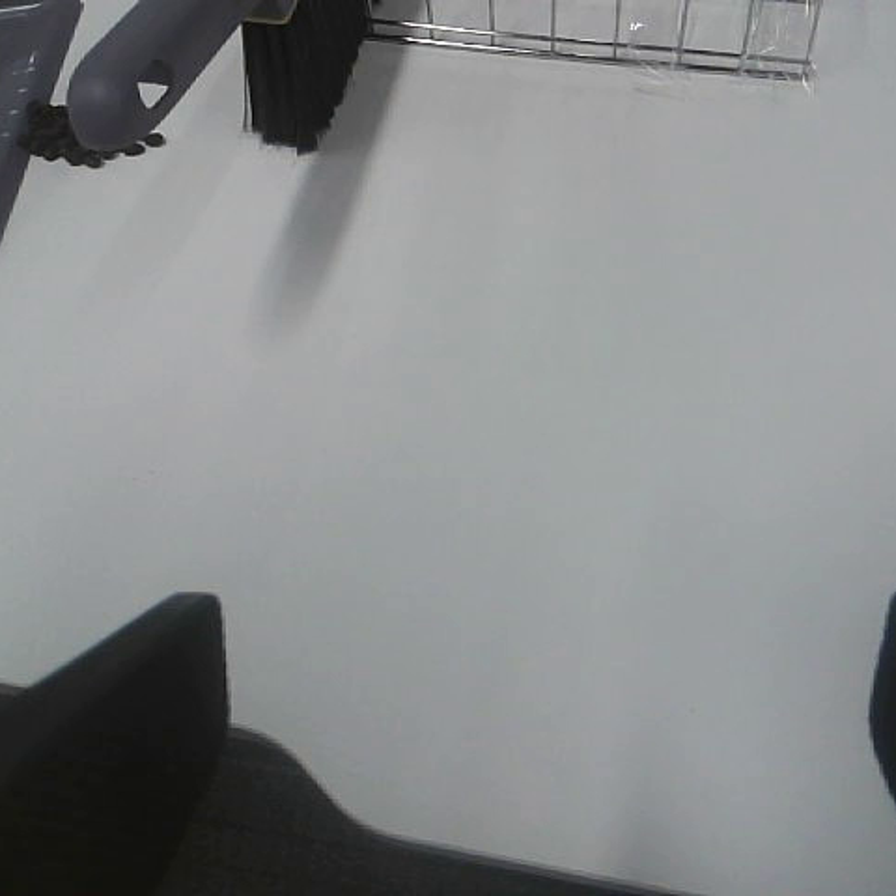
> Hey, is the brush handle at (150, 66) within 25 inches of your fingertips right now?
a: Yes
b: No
a
